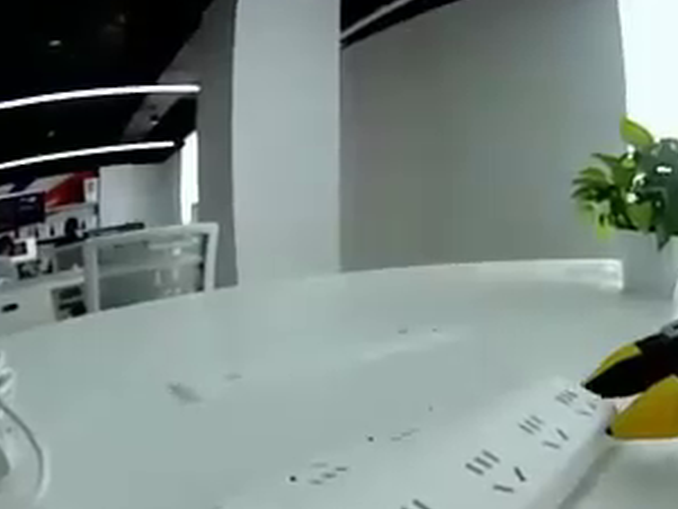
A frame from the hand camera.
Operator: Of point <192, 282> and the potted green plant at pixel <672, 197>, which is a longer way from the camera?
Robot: point <192, 282>
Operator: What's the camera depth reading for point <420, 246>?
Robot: 3.30 meters
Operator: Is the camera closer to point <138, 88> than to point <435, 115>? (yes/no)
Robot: no
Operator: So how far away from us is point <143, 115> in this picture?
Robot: 5.16 meters
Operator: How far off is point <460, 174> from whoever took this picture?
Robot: 2.97 meters
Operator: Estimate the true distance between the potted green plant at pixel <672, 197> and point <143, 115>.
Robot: 5.52 meters
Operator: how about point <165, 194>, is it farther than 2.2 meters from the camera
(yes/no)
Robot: yes
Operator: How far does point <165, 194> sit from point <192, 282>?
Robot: 4.13 meters
